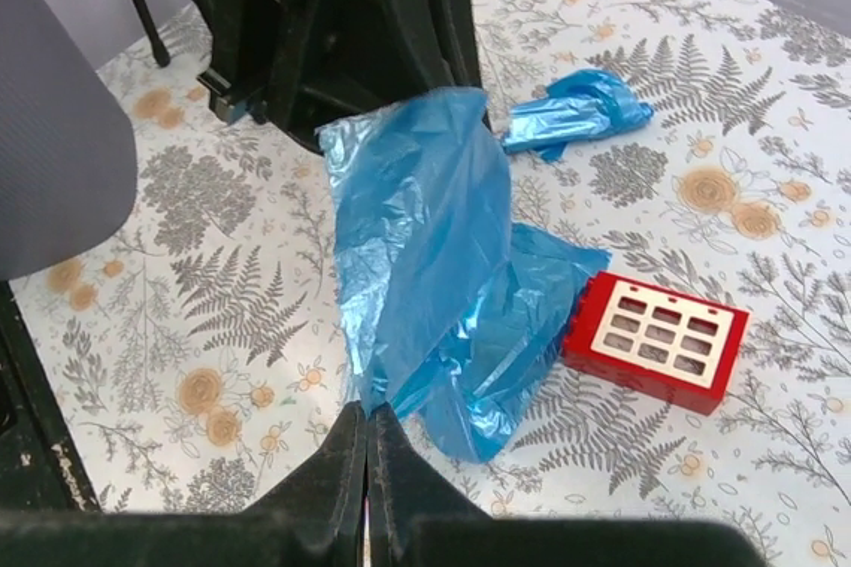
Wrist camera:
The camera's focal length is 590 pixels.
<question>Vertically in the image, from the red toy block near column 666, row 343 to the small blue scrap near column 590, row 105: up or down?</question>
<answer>Up.</answer>
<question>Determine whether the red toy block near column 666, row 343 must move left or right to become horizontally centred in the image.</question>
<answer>Left.</answer>
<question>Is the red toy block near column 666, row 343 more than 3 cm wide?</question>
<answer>Yes.</answer>
